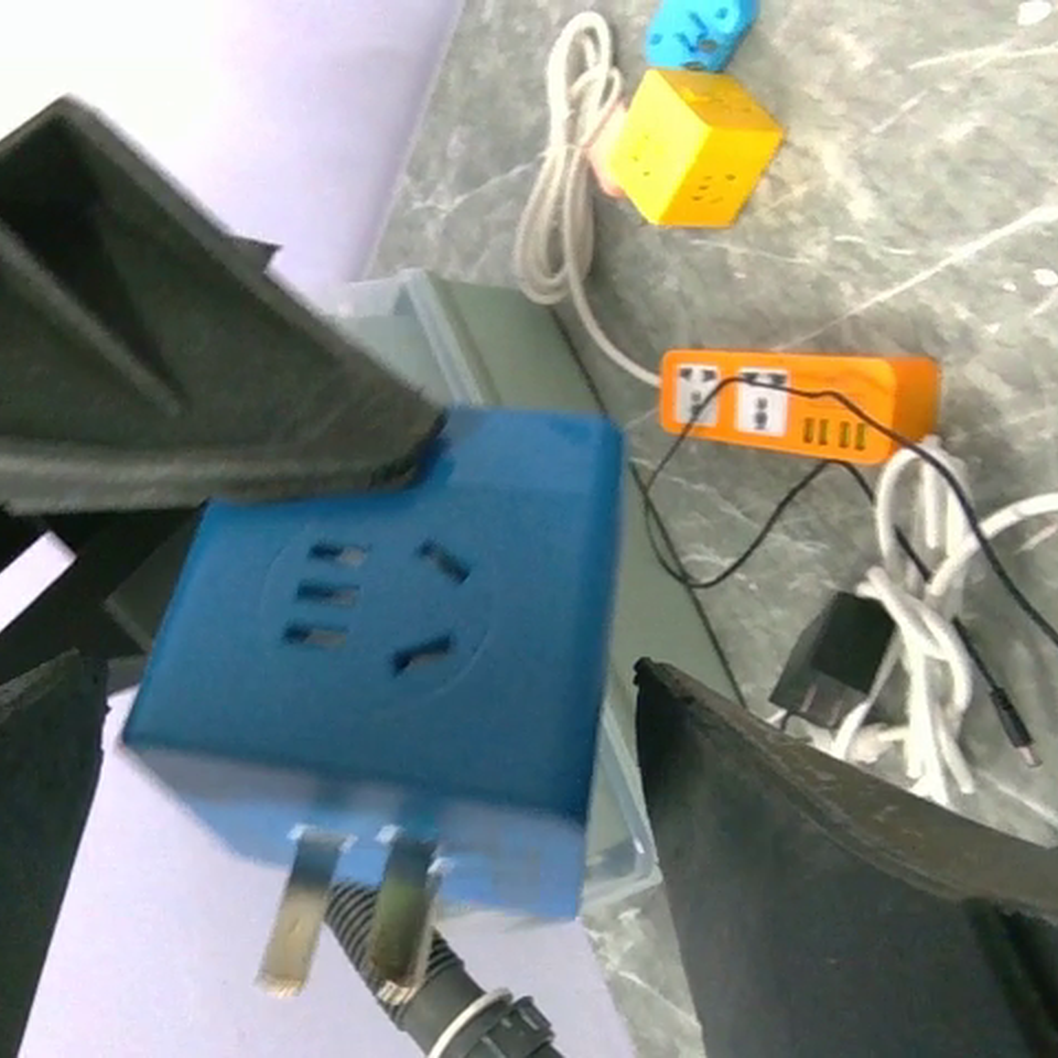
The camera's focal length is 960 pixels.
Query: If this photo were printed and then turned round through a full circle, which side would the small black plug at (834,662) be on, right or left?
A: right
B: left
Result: A
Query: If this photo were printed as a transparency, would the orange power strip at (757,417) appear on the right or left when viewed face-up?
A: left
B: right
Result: B
